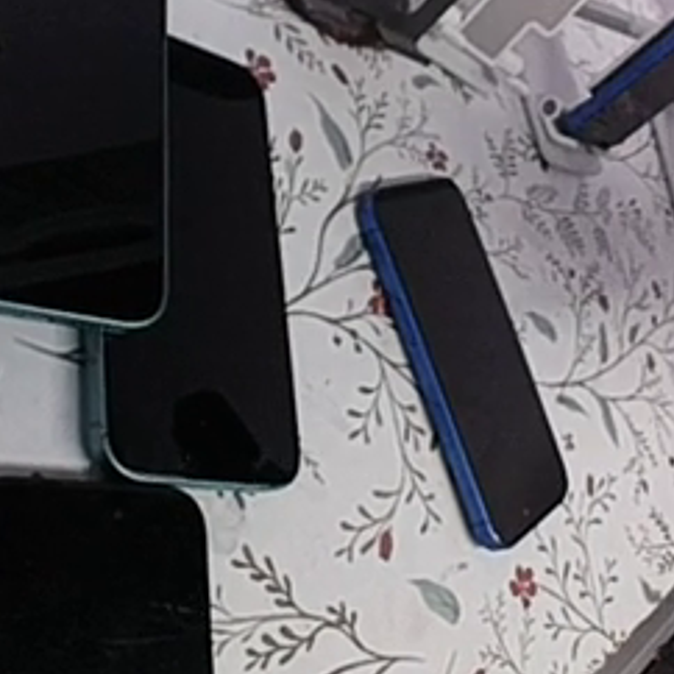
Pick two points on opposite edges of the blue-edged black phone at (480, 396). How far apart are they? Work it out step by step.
Real size ≈ 14.7 cm
Endpoints: (403, 184), (529, 529)
Size in pixels = sqrt((529 - 403)^2 + (529 - 184)^2) = 367 px
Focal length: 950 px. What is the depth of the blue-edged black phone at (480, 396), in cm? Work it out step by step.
Depth = focal length * real size / size in pixels = 950 * 14.7 / 367 = 38.1 cm
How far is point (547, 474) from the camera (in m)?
0.37
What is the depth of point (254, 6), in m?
0.36
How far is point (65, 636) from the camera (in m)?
0.21
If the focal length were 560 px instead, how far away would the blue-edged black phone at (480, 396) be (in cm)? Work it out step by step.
Depth = focal length * real size / size in pixels = 560 * 14.7 / 367 = 22.4 cm
